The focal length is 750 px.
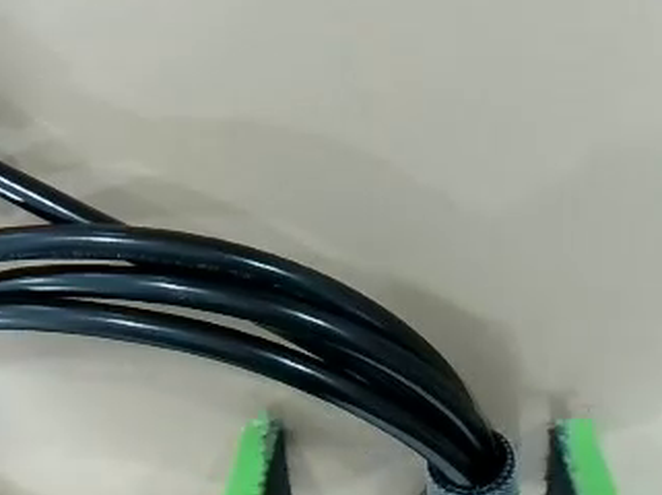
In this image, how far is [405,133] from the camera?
0.134 m

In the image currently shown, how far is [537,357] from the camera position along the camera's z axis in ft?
0.476

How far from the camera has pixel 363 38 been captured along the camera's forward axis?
130 millimetres

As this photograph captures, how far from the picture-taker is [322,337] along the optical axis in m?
0.127

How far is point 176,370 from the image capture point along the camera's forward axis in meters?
0.154

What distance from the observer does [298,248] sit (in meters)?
0.143

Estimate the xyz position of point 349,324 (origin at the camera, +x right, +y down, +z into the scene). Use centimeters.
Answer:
(0.3, 1.3, 12.7)

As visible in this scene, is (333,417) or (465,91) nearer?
(465,91)

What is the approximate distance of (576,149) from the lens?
5.18 inches

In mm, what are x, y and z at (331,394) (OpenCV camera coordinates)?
(0, 25, 128)

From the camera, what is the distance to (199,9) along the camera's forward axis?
13.1cm

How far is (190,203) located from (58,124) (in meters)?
0.031

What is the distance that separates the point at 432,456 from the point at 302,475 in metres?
0.039

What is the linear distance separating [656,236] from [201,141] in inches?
3.50

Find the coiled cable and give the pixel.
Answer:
(176,287)

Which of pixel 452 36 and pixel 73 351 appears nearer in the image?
pixel 452 36

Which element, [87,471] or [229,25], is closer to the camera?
[229,25]

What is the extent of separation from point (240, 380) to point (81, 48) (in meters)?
0.073
